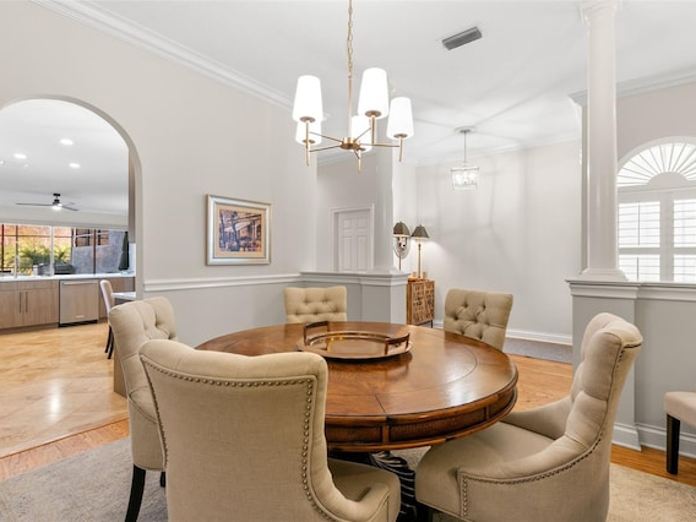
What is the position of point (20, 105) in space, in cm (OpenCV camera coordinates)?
(-327, -154, 367)

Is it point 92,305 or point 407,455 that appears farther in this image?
point 92,305

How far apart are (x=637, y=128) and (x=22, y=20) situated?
17.2 feet

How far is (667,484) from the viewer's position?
6.50 feet

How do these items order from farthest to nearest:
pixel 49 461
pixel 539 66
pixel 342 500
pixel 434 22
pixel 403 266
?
pixel 403 266, pixel 539 66, pixel 434 22, pixel 49 461, pixel 342 500

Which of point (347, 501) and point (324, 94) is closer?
point (347, 501)

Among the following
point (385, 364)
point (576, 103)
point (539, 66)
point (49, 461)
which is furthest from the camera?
point (576, 103)

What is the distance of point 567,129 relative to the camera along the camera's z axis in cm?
489

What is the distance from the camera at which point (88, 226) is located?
906 centimetres

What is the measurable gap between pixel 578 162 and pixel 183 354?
5.66 meters

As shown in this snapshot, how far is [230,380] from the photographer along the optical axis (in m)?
0.77

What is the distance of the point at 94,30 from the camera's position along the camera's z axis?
8.48ft

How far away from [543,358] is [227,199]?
400 centimetres

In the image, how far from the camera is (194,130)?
319 centimetres

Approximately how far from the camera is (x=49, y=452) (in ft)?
7.50

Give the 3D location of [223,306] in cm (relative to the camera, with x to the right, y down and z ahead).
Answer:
(-116, 43, 344)

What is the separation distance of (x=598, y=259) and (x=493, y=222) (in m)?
3.34

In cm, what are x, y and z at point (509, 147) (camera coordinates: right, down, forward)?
(242, -171, 558)

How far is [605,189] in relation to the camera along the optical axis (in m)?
2.52

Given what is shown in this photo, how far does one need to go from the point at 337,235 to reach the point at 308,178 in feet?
6.51

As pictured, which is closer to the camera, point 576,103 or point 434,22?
point 434,22

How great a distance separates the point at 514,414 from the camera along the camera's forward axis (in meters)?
1.67

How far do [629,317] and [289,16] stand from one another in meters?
3.07
